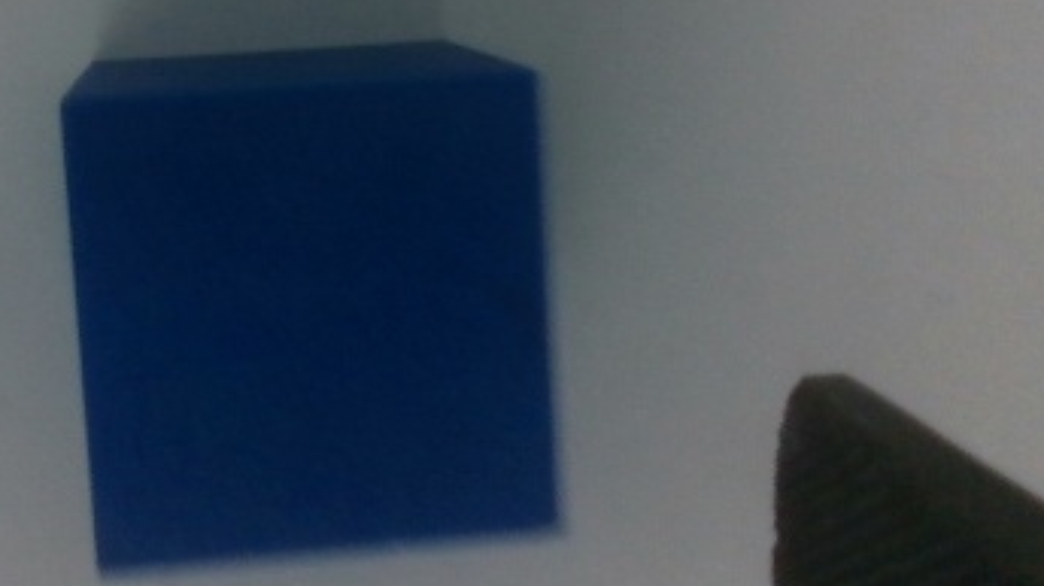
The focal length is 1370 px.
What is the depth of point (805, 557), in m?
0.11
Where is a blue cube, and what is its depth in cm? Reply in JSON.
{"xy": [311, 308], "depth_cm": 14.4}
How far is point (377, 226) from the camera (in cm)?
14.4
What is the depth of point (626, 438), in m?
0.20
